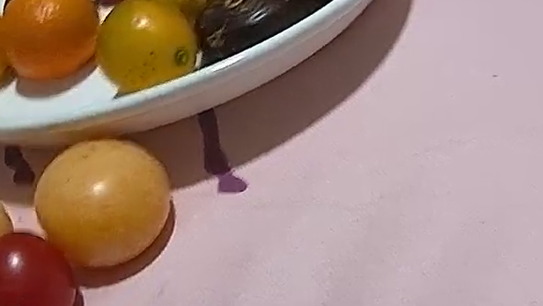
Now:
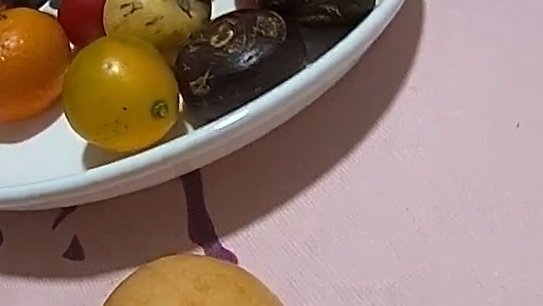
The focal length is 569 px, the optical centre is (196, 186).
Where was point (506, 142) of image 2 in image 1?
[483, 88]
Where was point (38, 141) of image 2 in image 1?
[71, 93]
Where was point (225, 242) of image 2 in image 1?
[236, 172]
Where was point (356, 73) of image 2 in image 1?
[352, 37]
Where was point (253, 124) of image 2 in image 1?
[260, 61]
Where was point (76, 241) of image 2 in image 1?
hidden
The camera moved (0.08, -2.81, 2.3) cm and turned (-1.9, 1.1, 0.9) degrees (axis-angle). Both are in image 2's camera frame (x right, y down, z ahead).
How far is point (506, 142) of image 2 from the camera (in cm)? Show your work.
In image 1: (483, 88)
Lens distortion: too large to triangulate
Depth by eye ≈ 15.6 cm
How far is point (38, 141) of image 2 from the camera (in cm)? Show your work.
In image 1: (71, 93)
Lens distortion: small
Corrected for the turn = (71, 93) rotated by (1.9, -1.1, -0.9) degrees = (57, 75)
Disparity in y = 75 − 141 = -66 px
Pixels from centre = 75 − 186 = -111 px
Depth = (focal length × move down − pixels from centre × move ahead) ÷ disparity = (569 × (-2.81) − (-111) × 2.3) ÷ (-66) = (-1598.89 − (-255.3)) ÷ (-66) = -1343.59 ÷ (-66) = 20.4 cm
